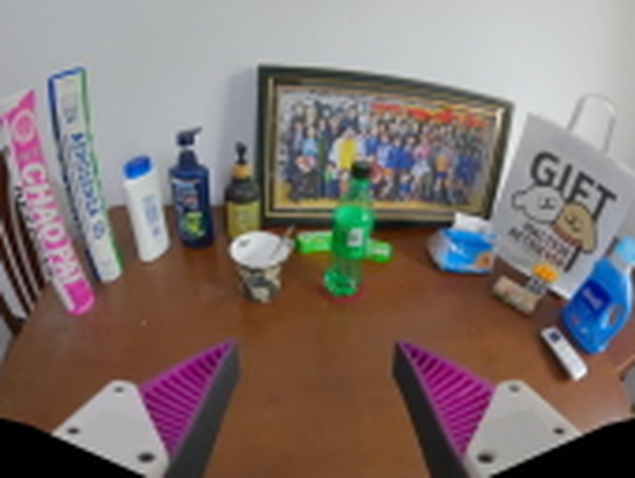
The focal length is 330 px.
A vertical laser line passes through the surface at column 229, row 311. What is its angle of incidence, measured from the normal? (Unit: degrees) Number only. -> 0
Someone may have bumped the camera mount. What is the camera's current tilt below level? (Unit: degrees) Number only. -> 36
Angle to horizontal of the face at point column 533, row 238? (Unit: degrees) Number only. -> 87
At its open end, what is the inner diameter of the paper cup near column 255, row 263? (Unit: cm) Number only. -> 8.4
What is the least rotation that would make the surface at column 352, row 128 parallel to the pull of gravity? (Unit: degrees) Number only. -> 11
